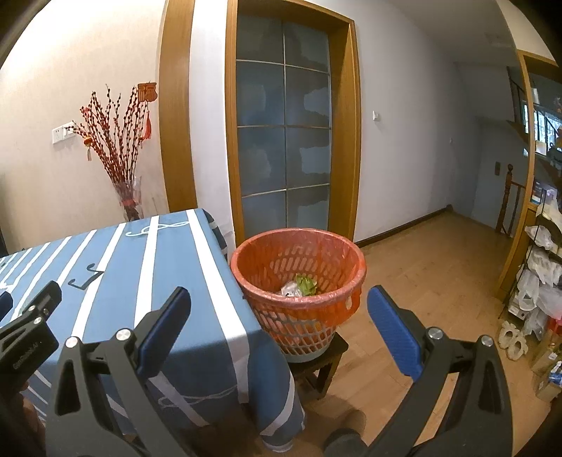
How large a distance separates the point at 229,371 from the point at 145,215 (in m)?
1.043

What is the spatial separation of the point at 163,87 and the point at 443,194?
12.208ft

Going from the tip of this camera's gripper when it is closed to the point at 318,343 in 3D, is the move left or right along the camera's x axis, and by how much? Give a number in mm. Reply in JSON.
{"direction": "right", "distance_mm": 86}

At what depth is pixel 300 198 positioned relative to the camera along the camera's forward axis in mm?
1822

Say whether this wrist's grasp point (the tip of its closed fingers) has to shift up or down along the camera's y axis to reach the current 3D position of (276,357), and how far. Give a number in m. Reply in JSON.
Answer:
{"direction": "down", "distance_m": 0.158}

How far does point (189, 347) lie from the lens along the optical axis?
0.743ft

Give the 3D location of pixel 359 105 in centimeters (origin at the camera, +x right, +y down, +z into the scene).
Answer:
(61.3, -95.2, 137.9)

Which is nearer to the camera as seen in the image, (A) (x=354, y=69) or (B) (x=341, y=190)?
(A) (x=354, y=69)

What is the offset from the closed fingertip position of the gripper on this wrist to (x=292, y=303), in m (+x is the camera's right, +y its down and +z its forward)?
(0.019, 0.079, 0.196)

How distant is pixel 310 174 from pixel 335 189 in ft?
0.876

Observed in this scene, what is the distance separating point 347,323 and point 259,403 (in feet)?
3.179

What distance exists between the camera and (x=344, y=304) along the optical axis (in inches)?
14.16

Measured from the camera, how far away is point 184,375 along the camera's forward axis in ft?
0.756

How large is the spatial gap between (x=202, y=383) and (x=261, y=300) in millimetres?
173

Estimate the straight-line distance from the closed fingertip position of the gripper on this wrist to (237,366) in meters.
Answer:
0.226

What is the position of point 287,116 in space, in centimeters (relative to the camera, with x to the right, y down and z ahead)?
(6.2, -86.7, 149.5)

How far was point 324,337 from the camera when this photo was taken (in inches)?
16.32

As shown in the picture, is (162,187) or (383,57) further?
(383,57)

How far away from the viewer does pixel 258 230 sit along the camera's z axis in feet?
5.723

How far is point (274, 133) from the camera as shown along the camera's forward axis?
1504 mm

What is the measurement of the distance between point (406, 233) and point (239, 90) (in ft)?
7.414

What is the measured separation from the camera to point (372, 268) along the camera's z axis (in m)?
1.655

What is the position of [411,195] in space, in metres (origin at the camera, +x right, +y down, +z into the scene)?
(1.552, -0.396, 2.180)

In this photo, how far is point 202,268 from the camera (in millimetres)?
395

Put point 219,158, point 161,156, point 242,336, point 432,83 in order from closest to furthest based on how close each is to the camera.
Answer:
point 242,336
point 161,156
point 219,158
point 432,83

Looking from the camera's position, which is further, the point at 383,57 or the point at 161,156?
the point at 383,57

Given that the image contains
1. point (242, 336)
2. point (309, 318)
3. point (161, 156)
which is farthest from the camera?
point (161, 156)
